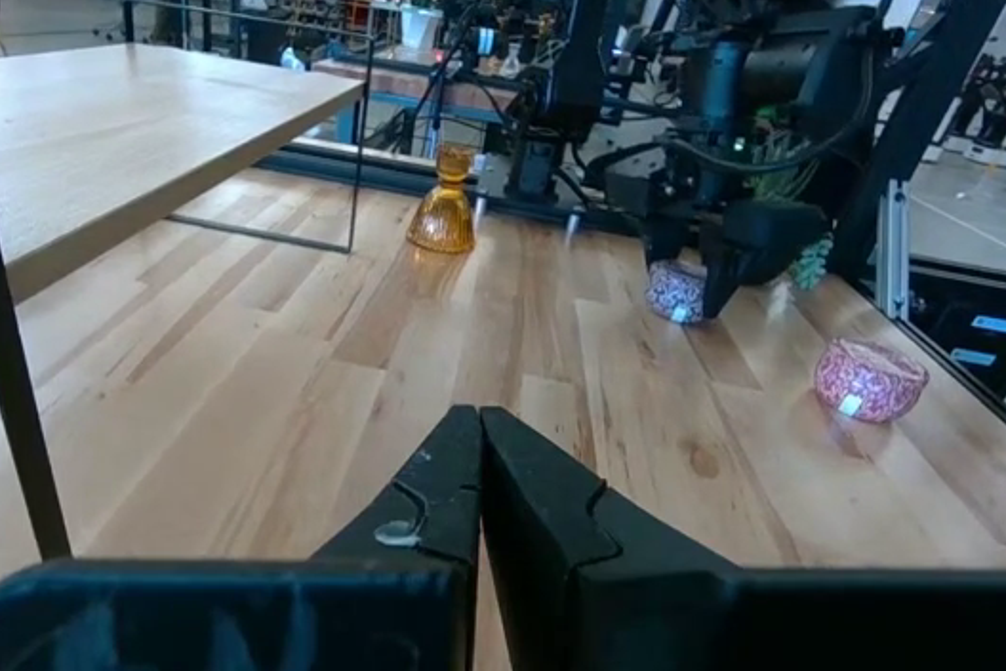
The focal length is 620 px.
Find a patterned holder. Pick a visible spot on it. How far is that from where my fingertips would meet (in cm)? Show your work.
Where the fingertips would meet: pixel (479, 448), depth ≈ 11.0 cm
Patterned holder: pixel (871, 380), depth ≈ 44.0 cm
Ahead = object depth − fingertip depth = 44.0 − 11.0 = 33.0 cm
Right of the fingertips ≈ 31.3 cm
Down from the fingertips ≈ 0.9 cm
Total distance = √(ahead² + right² + down²) = √(33.0² + 31.3² + 0.9²) = 45.5 cm
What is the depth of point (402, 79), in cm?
193.9
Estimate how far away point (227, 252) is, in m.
0.56
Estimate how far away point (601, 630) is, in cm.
5.2
